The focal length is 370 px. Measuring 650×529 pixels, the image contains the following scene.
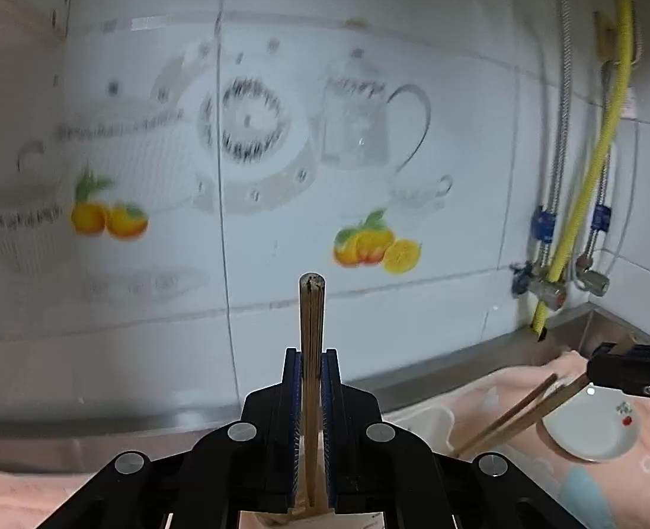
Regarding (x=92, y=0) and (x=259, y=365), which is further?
(x=259, y=365)

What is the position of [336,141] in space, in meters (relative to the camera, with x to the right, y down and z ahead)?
(0.010, -0.104, 0.297)

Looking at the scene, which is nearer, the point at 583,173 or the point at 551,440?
the point at 551,440

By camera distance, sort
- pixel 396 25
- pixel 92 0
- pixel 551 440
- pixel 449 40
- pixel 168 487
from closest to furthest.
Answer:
pixel 168 487 < pixel 92 0 < pixel 396 25 < pixel 449 40 < pixel 551 440

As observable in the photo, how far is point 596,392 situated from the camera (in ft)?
1.49

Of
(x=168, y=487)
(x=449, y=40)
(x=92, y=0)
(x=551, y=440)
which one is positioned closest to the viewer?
(x=168, y=487)

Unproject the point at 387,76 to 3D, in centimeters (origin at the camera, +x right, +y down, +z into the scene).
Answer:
(5.7, -16.7, 29.1)

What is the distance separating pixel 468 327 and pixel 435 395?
9.7 cm

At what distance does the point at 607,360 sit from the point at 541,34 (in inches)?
16.37

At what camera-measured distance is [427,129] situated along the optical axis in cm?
32.5

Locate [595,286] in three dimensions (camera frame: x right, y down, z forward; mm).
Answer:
(407, 31, 438)

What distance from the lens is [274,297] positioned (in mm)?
327

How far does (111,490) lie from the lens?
0.05 m

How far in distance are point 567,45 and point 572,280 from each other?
0.35 meters

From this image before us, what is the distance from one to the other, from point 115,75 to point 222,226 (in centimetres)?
15.1

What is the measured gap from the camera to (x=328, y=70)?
0.27 m

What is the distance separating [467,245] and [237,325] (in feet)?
0.86

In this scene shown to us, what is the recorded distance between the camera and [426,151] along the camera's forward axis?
33.2 cm

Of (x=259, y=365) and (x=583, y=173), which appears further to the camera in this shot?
(x=583, y=173)

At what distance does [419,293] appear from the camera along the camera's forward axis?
15.41 inches

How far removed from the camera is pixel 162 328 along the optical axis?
11.70 inches

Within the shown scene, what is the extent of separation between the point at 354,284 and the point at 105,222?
0.766ft

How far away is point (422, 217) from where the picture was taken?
1.172 ft
